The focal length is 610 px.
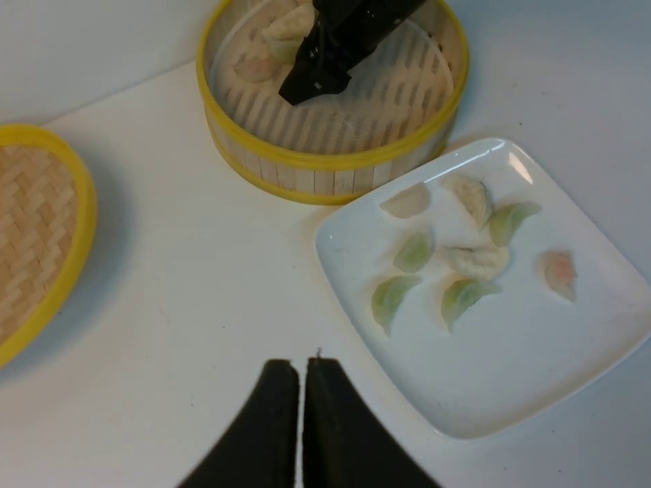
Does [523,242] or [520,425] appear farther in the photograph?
[523,242]

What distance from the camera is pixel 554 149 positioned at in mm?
616

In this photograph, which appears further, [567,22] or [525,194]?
[567,22]

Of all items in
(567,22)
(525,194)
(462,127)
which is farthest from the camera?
(567,22)

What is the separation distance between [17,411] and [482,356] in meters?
0.380

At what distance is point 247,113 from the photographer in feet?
1.931

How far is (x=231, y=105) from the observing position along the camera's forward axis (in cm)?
59.4

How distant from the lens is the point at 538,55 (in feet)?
2.231

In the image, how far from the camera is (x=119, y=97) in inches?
25.20

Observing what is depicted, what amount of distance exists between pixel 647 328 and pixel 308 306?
27.6cm

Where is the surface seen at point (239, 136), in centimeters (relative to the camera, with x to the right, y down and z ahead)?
(-7.6, -9.5, 53.7)

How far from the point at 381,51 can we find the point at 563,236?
25.3 cm

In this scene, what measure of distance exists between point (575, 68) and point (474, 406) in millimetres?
394

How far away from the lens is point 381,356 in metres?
0.500

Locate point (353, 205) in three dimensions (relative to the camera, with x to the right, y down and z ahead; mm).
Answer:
(25, -34, 552)

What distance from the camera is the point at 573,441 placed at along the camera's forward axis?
18.82 inches

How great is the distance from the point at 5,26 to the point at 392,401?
45.6 centimetres

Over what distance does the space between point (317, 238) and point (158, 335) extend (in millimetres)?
161

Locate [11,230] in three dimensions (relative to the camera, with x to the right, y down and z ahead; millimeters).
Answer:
(-276, -12, 527)

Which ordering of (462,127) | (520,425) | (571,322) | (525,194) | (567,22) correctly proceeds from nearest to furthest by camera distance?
(520,425) → (571,322) → (525,194) → (462,127) → (567,22)

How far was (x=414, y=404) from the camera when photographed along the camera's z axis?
0.484 m

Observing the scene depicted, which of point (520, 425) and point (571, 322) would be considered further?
point (571, 322)

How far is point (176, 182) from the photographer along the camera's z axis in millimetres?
591
